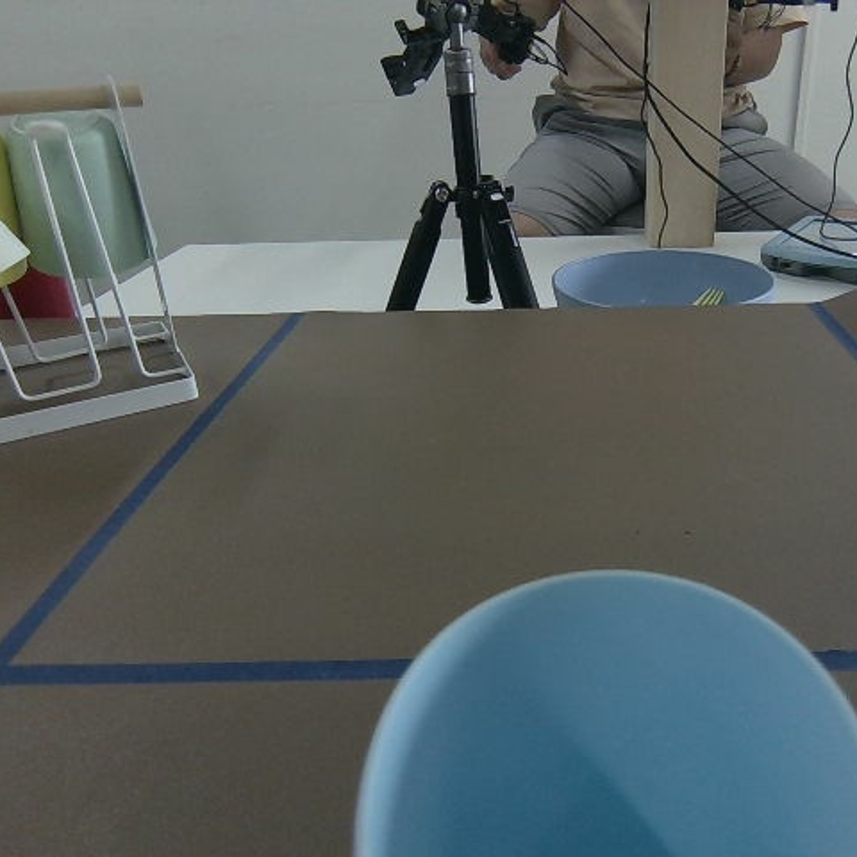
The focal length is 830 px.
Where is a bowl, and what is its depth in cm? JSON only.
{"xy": [638, 277], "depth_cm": 81.3}
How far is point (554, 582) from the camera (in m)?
0.19
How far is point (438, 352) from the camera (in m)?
0.57
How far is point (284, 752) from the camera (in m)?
0.26
